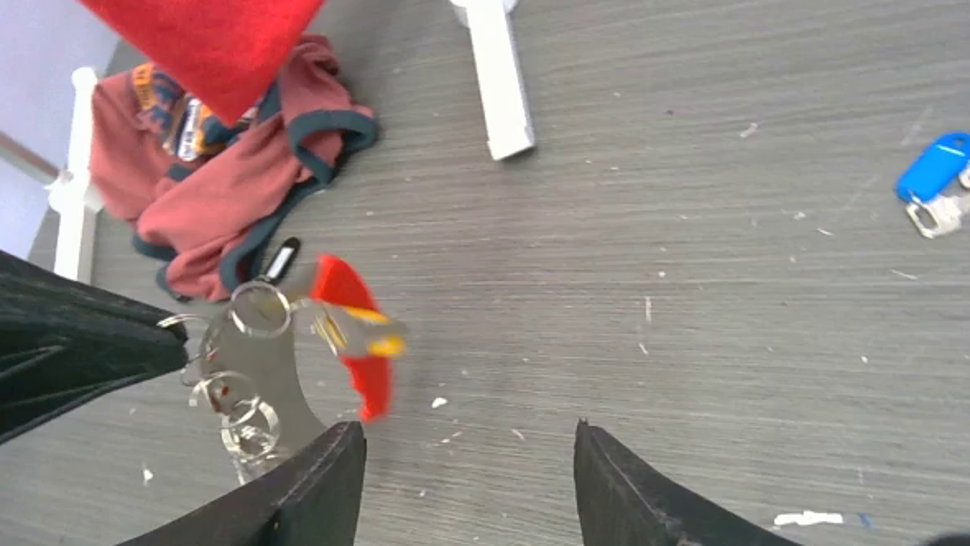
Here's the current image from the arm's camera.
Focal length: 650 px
Operator: What forward advance puts the fingertips level with the blue tagged key?
Robot: Ignoring sideways offset, the blue tagged key is ahead of the fingertips along the tool axis by 239 millimeters.
Operator: For the next grasp on the blue tagged key, shift left or shift right?
Robot: The blue tagged key lies to the gripper's right.
